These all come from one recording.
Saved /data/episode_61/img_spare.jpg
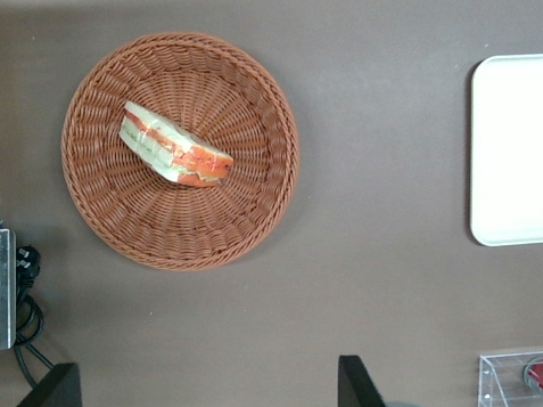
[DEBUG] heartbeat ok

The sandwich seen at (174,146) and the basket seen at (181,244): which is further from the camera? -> The basket
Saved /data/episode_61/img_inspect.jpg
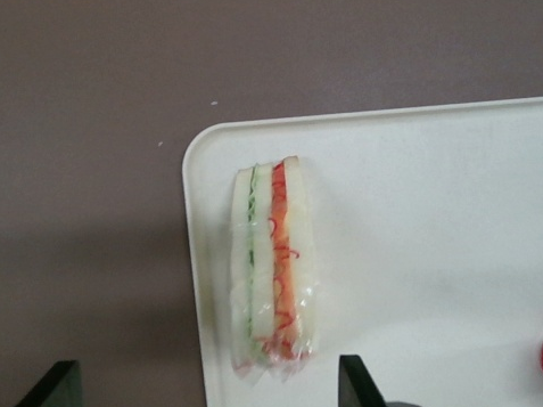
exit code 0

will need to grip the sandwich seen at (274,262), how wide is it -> 5.1 centimeters
